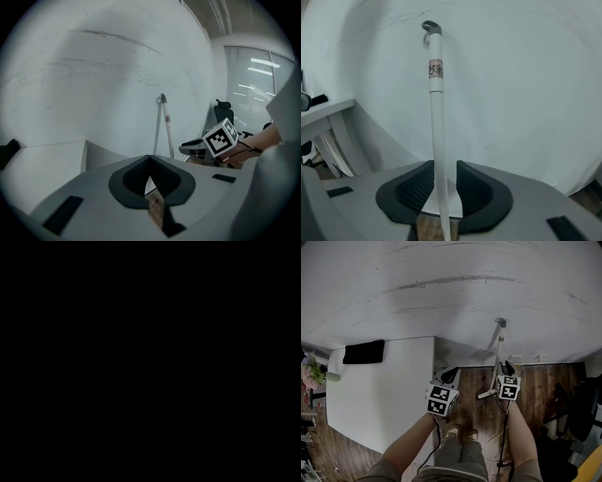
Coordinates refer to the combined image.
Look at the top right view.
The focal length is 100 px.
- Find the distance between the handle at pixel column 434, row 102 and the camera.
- about 5.0in
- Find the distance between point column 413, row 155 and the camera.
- about 10.0in
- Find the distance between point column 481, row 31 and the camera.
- about 5.0in
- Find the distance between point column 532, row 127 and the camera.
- about 7.1in
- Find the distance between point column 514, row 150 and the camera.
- about 8.1in
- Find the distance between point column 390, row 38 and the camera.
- about 5.6in
